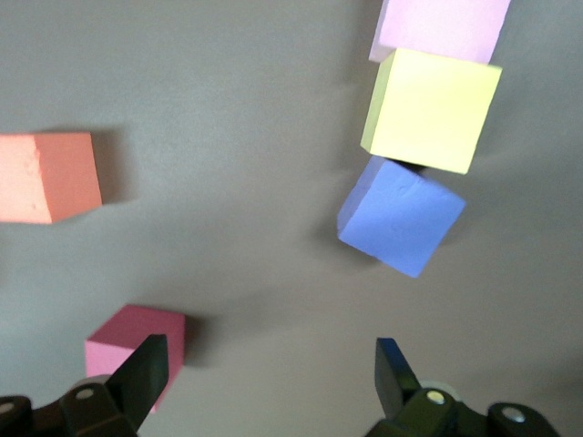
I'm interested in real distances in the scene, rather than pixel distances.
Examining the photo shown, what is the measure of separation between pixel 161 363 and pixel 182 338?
0.663ft

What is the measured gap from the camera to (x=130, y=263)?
324 mm

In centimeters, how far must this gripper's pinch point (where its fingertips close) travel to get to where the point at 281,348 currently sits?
17.7

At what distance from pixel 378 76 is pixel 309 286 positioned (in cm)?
17.8

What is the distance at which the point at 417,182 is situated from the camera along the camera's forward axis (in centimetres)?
21.8

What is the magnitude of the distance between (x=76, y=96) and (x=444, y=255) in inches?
12.93

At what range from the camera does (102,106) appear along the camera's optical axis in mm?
285

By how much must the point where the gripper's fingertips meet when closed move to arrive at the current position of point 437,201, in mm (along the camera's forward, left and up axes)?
(56, -100, 75)

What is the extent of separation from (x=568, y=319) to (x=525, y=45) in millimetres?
221

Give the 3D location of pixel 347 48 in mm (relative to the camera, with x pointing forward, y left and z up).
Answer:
(254, -38, 126)

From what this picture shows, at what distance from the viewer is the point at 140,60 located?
0.27 meters

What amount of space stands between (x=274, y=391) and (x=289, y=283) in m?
0.12

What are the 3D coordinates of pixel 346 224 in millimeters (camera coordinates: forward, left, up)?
(231, -34, -1)

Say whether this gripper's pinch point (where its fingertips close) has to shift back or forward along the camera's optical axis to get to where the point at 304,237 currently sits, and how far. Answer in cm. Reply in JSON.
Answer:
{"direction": "forward", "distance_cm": 13.4}

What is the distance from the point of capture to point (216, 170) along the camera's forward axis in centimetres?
29.0

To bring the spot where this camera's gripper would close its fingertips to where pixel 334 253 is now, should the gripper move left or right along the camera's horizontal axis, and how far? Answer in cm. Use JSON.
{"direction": "right", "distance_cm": 4.5}

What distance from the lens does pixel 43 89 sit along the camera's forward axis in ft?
0.94

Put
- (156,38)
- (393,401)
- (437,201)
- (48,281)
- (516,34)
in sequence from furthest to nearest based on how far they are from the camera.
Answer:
(48,281) → (156,38) → (516,34) → (437,201) → (393,401)

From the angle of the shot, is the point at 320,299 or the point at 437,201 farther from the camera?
the point at 320,299

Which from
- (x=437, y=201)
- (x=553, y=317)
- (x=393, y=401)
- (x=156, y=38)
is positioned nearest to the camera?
(x=393, y=401)

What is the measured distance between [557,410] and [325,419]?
0.21m

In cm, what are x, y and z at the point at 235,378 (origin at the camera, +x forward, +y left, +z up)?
(34.8, 5.8, -15.4)

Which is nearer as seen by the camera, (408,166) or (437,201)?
(437,201)

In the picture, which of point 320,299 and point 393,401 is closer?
point 393,401

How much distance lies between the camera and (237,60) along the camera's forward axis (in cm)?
26.4

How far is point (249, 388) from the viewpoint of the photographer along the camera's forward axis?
35.0cm

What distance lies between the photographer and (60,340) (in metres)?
0.36
